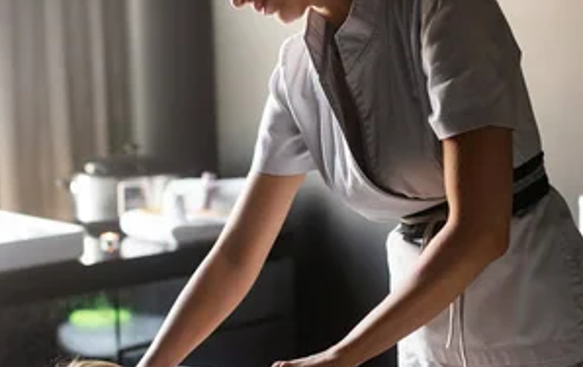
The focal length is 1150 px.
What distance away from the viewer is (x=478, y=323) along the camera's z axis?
165 centimetres

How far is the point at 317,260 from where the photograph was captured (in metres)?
3.31

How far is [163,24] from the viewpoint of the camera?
3.49 meters

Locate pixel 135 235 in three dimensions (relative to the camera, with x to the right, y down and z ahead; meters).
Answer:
(-0.41, 0.14, 3.05)

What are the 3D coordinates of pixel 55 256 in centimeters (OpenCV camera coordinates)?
(-56, 17, 271)

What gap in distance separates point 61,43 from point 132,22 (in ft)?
0.85

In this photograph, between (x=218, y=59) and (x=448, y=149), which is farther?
(x=218, y=59)

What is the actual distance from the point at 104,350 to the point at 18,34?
0.96m

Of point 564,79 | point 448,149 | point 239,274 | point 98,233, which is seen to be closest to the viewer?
point 448,149

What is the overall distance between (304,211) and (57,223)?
30.2 inches

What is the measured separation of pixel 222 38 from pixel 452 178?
212 cm

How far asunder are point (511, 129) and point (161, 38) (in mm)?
2141

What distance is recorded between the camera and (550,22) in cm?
264

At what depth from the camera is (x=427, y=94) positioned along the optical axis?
1.61 m

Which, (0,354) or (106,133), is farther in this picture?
(106,133)

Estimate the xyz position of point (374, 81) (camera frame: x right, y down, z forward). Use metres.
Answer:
(0.12, -0.15, 1.64)

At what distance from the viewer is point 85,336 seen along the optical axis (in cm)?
277

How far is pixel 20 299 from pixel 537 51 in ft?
4.37

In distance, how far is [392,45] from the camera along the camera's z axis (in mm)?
1628

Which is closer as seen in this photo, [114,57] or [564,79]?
[564,79]

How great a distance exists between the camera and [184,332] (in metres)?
1.81

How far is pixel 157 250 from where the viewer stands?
9.40ft

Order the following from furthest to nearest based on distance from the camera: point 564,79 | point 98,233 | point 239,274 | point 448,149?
point 98,233 → point 564,79 → point 239,274 → point 448,149
